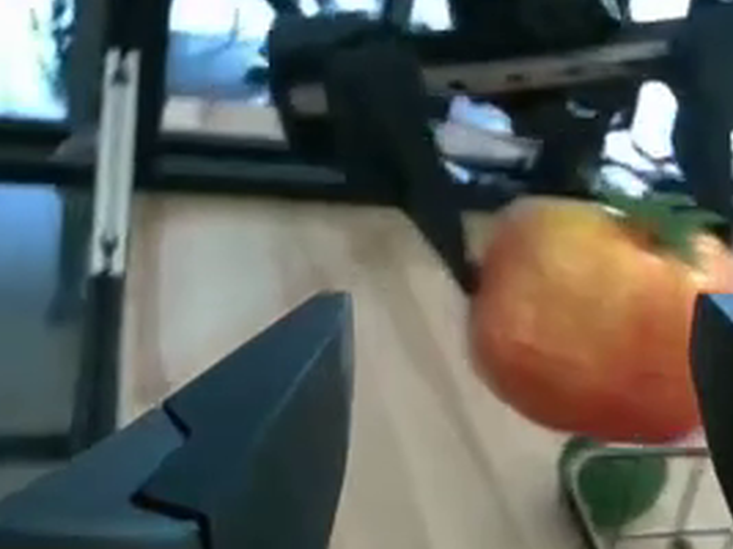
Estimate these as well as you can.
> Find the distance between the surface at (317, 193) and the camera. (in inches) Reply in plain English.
In camera coordinates, the surface at (317, 193) has a depth of 27.6 inches.
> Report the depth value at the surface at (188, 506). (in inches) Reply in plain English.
The distance between the camera and the surface at (188, 506) comes out to 2.5 inches.
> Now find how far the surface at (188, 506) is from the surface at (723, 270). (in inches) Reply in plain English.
Straight-line distance, the surface at (723, 270) to the surface at (188, 506): 8.0 inches.
